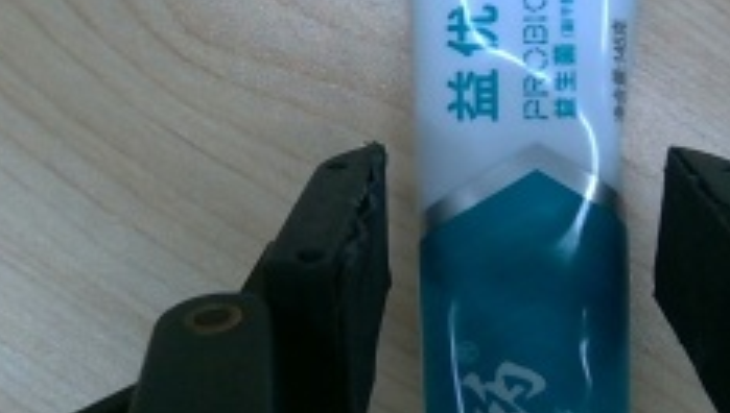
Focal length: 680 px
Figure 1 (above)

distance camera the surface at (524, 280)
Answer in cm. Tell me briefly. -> 10.3 cm.
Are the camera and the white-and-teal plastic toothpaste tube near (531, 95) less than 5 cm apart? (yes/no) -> No
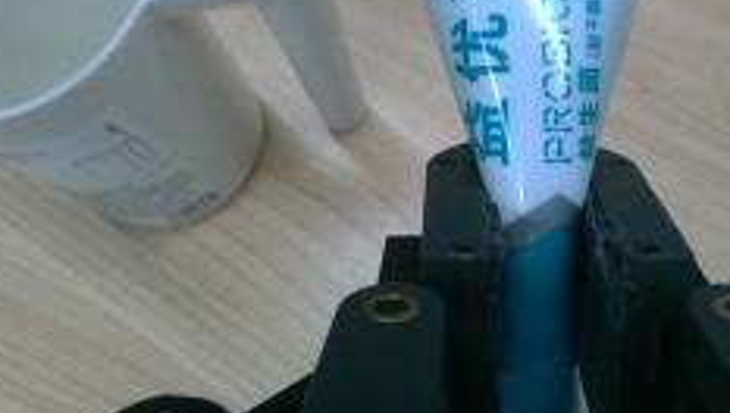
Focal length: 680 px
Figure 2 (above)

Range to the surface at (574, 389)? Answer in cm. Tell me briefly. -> Depth: 9.1 cm.
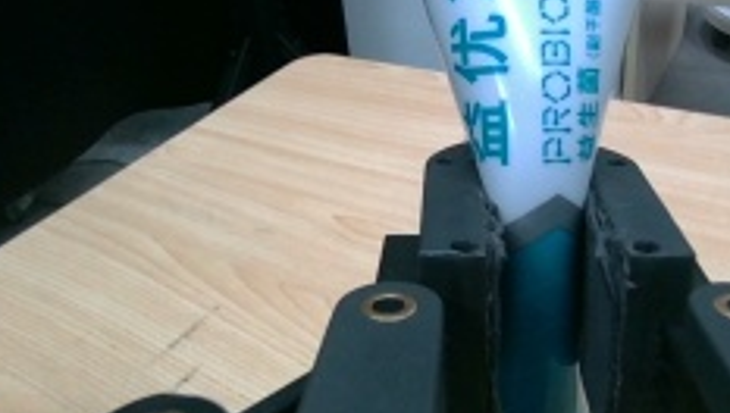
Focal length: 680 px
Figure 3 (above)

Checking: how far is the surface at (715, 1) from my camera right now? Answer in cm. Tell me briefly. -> Maybe 125.6 cm.
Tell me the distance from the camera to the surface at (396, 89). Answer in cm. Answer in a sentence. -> It's about 50.1 cm away.
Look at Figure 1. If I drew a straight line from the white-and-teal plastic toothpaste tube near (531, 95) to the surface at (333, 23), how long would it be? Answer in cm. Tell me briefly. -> Roughly 4.0 cm in a straight line.
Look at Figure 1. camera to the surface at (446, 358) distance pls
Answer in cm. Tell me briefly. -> Depth: 10.7 cm.
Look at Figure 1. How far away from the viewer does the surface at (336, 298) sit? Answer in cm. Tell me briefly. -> 7.2 cm or so.
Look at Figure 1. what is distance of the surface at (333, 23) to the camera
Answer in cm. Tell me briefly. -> Around 12.2 cm.
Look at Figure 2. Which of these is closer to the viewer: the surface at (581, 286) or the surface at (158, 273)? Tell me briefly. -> The surface at (581, 286).
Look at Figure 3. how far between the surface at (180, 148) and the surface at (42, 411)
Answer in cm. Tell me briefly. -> Somewhere around 20.9 cm.
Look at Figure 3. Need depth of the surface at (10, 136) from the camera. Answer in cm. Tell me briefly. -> 141.1 cm.
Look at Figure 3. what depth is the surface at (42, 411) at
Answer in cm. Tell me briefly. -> 30.8 cm, roughly.
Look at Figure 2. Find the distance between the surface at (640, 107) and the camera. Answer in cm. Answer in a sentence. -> The surface at (640, 107) sits about 23.9 cm away.
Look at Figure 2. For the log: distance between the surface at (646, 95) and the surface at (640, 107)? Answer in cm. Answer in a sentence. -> The distance is about 0.6 cm.
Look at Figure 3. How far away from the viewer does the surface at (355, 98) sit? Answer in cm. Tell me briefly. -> Around 50.1 cm.
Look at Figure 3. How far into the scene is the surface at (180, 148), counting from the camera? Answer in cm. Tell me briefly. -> Depth: 47.6 cm.
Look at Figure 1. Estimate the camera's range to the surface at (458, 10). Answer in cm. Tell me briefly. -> 10.4 cm.
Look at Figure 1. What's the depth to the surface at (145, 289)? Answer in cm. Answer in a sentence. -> The camera is 13.2 cm from the surface at (145, 289).
